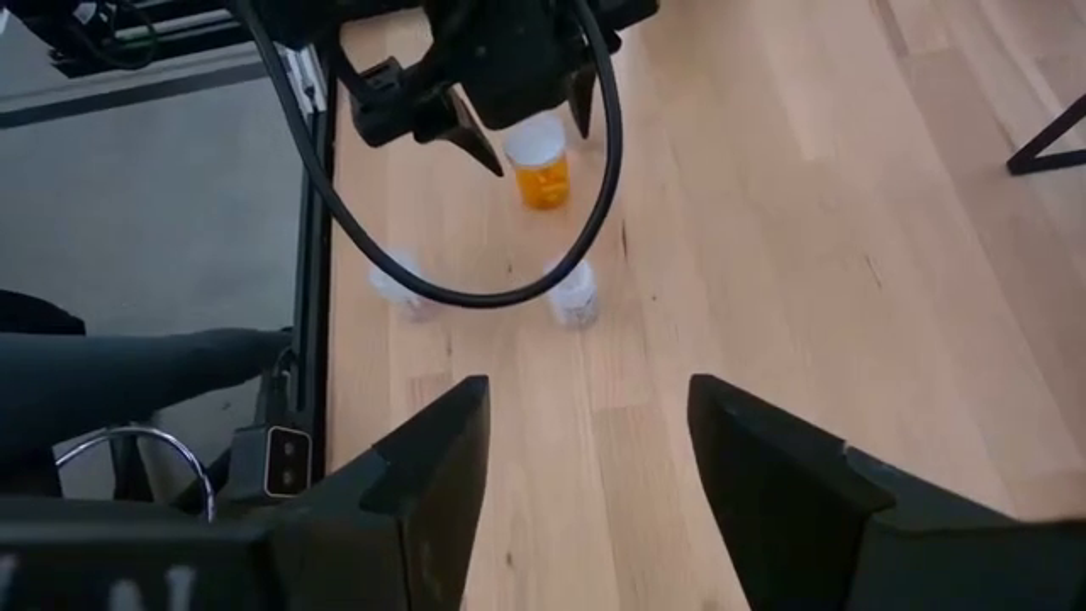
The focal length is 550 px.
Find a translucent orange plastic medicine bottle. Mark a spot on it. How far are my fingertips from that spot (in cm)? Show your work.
Where the fingertips would meet: at (599, 402), depth ≈ 10.9 cm
Translucent orange plastic medicine bottle: at (533, 138), depth ≈ 37.3 cm
Ahead = object depth − fingertip depth = 37.3 − 10.9 = 26.4 cm
Right of the fingertips ≈ -1.9 cm
Down from the fingertips ≈ -13.3 cm
Total distance = √(ahead² + right² + down²) = √(26.4² + (-1.9)² + (-13.3)²) = 29.6 cm
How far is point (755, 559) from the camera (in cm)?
8.1
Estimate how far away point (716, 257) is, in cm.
40.0
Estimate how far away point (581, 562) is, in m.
0.343
